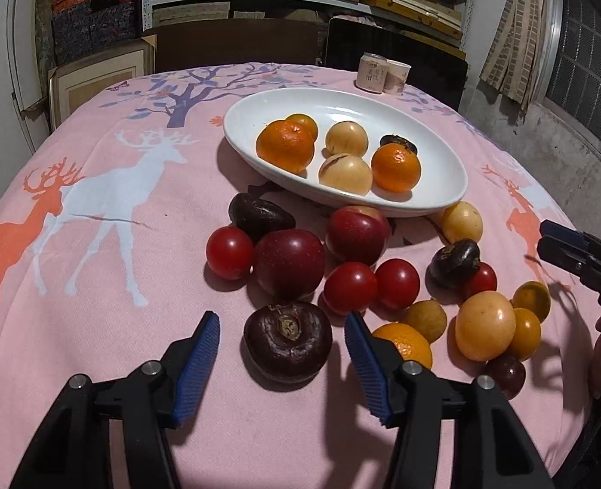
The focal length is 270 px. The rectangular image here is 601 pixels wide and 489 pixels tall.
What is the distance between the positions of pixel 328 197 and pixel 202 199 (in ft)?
0.314

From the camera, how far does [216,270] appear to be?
13.9 centimetres

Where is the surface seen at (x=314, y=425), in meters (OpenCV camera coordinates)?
(0.008, 0.083, 0.102)

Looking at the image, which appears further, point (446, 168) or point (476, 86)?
point (476, 86)

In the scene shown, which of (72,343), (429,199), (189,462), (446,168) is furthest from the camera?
(446,168)

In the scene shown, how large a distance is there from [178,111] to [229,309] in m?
0.318

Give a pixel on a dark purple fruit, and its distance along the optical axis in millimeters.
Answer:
(288, 341), 111 millimeters

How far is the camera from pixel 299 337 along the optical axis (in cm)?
11.4

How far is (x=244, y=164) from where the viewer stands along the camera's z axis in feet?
0.760

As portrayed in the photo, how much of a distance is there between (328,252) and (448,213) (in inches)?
4.37

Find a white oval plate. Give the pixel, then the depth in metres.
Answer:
(449, 182), 0.236 metres

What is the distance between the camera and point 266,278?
0.130 m

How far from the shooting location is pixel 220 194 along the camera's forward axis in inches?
7.80

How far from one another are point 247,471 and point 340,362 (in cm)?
7.2

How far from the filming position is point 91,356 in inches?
3.82

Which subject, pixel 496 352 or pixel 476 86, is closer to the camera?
pixel 496 352

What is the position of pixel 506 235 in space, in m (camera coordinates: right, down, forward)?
(0.227, -0.011, 0.225)

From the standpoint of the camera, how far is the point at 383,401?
0.065 m

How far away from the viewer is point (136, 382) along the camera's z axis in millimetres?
64
